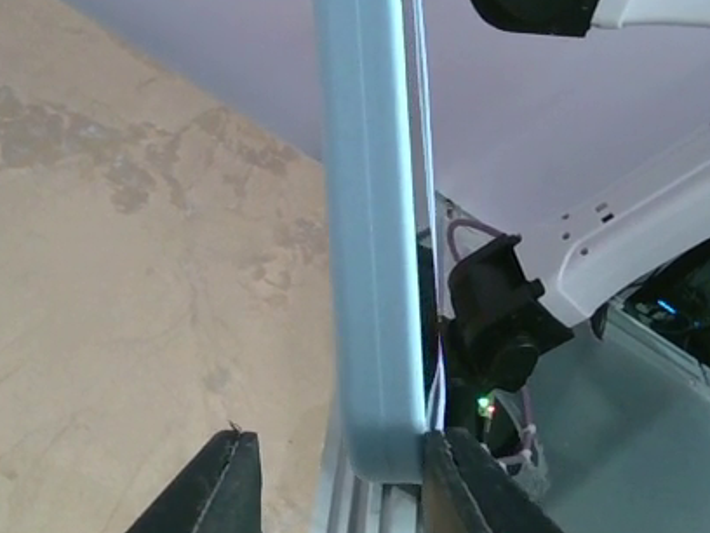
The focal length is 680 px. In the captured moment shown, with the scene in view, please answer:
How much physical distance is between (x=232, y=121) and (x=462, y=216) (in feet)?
1.02

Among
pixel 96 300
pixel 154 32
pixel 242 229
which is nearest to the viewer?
pixel 96 300

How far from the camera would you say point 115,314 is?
1.453 feet

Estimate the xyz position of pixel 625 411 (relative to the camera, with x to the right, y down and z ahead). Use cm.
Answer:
(29.7, 15.9, 76.6)

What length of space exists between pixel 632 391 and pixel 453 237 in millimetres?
277

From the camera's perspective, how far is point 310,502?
1.449 ft

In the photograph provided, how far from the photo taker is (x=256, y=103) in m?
0.76

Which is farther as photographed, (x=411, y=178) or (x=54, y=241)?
(x=54, y=241)

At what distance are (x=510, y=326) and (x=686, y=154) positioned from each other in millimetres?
160

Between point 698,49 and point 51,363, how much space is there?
0.68 meters

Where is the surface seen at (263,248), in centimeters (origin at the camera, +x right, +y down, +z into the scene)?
(-7.8, -1.6, 57.8)

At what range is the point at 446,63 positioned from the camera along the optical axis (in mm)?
729

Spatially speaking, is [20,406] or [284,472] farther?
[284,472]

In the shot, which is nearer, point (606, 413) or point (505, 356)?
point (505, 356)

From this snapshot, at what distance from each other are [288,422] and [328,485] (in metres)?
0.05

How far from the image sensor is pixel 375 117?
9.3cm

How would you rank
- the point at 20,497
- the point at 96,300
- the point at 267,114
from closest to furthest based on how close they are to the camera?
1. the point at 20,497
2. the point at 96,300
3. the point at 267,114

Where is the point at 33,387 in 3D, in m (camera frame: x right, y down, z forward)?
(-0.180, 0.068, 0.378)

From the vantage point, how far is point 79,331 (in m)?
0.42

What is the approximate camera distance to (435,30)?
2.307ft

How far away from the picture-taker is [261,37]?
2.347 feet

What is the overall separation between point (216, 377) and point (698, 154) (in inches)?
13.60

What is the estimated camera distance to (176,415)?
422 mm
